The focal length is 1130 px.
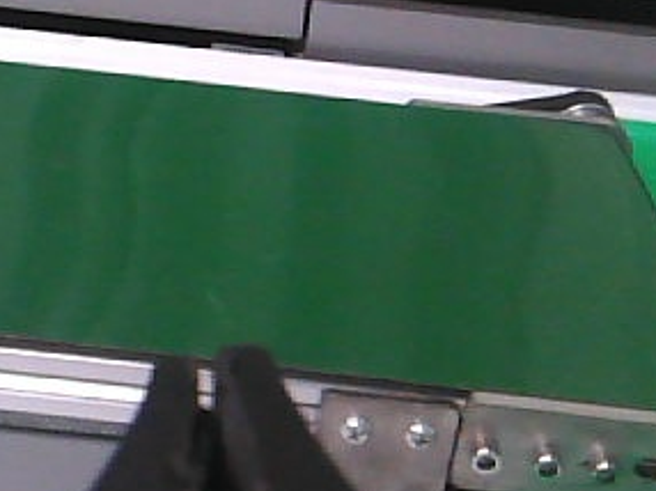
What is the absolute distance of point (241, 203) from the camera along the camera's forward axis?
34.0cm

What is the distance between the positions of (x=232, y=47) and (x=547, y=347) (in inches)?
13.40

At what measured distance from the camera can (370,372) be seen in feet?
0.94

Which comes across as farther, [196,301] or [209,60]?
[209,60]

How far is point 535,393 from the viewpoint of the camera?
28.8cm

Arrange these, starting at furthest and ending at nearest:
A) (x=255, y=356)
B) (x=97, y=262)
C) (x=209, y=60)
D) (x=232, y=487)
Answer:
1. (x=209, y=60)
2. (x=97, y=262)
3. (x=255, y=356)
4. (x=232, y=487)

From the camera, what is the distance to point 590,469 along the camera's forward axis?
28.8cm

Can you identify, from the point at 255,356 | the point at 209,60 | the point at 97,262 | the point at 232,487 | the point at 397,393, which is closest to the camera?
the point at 232,487

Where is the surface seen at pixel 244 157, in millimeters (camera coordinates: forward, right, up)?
(363, -27, 28)

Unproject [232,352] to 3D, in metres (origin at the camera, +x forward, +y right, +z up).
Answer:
(0.112, -0.009, -0.010)

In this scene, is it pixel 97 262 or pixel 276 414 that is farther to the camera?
pixel 97 262

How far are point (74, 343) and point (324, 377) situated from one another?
0.204ft

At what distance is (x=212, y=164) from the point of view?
1.168ft

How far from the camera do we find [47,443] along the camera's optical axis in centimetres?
34.5

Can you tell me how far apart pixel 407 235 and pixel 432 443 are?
0.07 meters

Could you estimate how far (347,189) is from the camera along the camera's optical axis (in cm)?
35.6

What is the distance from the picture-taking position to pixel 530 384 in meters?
0.29

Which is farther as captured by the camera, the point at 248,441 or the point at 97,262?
the point at 97,262

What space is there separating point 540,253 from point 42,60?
0.31m

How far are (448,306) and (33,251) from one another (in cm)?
11.4

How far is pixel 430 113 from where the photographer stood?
1.323 feet

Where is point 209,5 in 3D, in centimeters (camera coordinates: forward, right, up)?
(58.1, -6.1, 12.5)
